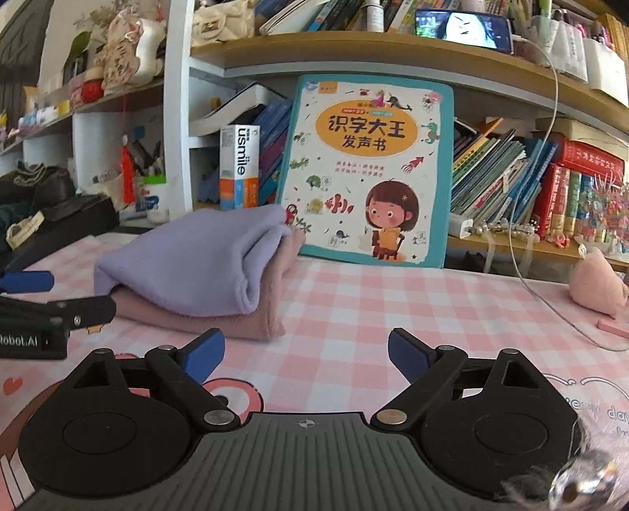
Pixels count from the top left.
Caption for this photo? Folded fabric on a desk
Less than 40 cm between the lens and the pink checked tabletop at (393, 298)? yes
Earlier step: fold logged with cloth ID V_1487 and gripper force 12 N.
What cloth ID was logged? The logged cloth ID was V_1487.
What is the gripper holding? The gripper is not holding anything.
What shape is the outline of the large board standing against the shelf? It is a rectangle with rounded corners.
